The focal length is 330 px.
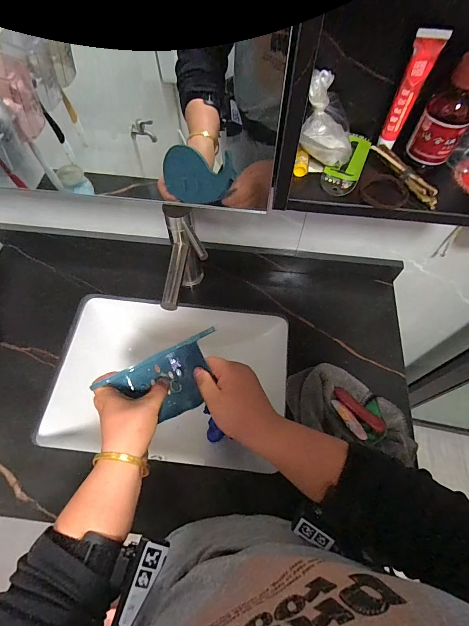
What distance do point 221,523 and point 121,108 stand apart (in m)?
1.252

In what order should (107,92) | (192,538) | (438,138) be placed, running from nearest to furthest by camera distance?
1. (438,138)
2. (192,538)
3. (107,92)

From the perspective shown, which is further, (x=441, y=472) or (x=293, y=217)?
(x=441, y=472)

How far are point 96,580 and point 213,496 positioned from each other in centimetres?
26.1

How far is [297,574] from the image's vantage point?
0.232 metres

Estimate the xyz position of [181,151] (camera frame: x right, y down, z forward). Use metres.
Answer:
(-0.083, -0.252, 0.515)

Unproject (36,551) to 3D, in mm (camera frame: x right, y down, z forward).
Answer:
(-161, 195, 270)

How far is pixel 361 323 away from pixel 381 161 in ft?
1.064

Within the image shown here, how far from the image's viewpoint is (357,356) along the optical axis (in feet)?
1.855

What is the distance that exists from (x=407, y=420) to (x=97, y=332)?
22.47 inches

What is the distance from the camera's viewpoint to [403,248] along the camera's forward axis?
57.8 cm

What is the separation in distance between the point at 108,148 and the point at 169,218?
0.903 meters

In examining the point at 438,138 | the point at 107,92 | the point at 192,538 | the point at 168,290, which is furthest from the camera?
the point at 107,92

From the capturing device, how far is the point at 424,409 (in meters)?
1.456

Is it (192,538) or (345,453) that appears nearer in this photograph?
(345,453)

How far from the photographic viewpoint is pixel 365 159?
371 mm

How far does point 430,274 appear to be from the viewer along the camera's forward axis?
2.023 ft

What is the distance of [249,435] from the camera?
13.90 inches

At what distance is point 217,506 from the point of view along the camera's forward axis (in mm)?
504

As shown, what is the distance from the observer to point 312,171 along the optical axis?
1.204 feet

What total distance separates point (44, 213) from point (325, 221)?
0.513m

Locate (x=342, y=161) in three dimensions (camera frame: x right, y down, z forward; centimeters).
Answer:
(11.4, -15.9, 34.8)

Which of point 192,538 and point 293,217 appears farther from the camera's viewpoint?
point 293,217
